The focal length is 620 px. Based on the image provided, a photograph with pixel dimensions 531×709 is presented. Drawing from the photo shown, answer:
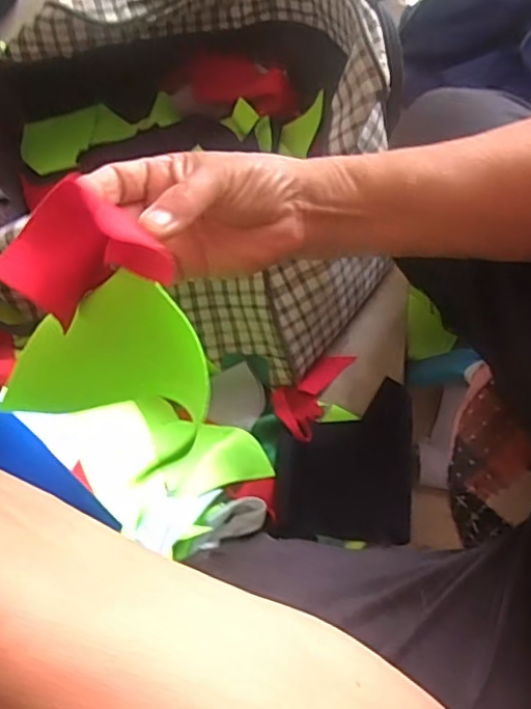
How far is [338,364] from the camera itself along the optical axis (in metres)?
0.684

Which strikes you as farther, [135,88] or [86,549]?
[135,88]

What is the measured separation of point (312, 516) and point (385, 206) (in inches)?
14.26

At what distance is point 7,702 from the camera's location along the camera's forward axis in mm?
134

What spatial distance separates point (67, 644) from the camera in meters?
0.140

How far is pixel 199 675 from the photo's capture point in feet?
0.497

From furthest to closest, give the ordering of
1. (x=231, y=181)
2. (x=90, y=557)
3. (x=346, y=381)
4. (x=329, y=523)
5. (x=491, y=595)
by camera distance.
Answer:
(x=346, y=381) > (x=329, y=523) > (x=231, y=181) > (x=491, y=595) > (x=90, y=557)

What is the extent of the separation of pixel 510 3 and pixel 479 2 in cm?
3.2

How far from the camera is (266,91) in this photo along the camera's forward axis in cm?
67.7

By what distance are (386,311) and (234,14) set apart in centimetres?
35.5

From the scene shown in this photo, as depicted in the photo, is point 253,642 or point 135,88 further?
point 135,88

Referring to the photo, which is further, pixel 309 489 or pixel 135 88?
pixel 135 88

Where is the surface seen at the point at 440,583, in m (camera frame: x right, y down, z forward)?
(0.078, 0.102, 0.275)

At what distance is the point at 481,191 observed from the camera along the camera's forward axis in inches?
13.30

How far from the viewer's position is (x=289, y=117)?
0.699 meters

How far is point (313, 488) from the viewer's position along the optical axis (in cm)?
63.4

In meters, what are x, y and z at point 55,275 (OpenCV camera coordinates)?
(-0.101, -0.038, 0.298)

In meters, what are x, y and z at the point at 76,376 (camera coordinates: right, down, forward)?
(-0.116, 0.013, 0.379)

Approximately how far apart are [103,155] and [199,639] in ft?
2.210

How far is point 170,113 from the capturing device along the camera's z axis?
727 millimetres

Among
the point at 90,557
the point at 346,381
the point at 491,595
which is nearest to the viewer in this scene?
the point at 90,557

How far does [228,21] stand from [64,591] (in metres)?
0.647
